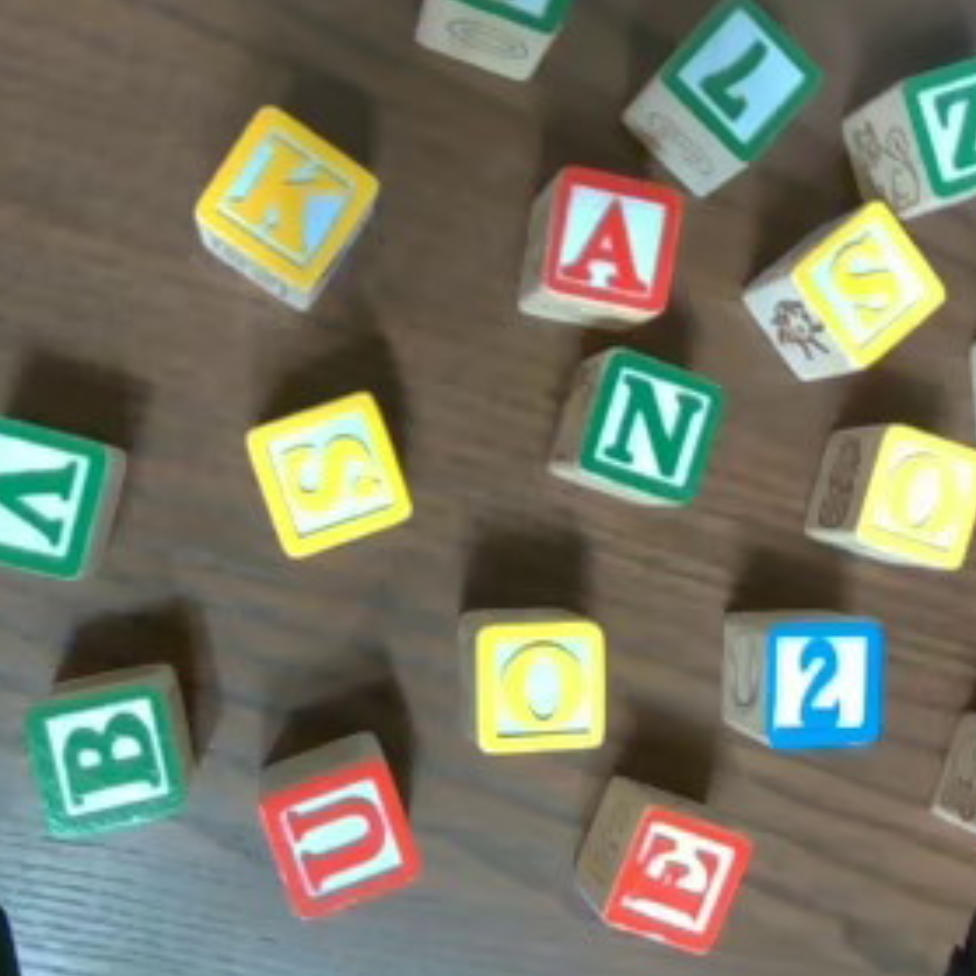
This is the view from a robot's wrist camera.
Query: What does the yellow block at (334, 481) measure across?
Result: 0.030 metres wide.
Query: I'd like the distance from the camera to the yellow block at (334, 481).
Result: About 0.252 metres.
